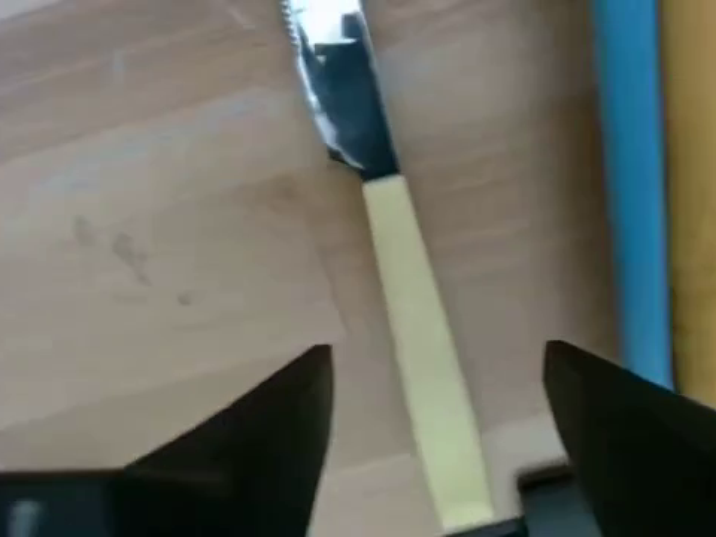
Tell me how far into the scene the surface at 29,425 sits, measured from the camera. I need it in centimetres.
16 centimetres or so.
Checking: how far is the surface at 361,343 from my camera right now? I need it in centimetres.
Somewhere near 14 centimetres.
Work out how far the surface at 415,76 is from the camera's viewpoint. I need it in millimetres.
112 millimetres, roughly.
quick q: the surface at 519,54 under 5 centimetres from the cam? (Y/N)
N
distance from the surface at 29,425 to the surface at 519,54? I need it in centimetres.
They're about 18 centimetres apart.
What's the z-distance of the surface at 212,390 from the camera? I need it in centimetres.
Approximately 15 centimetres.
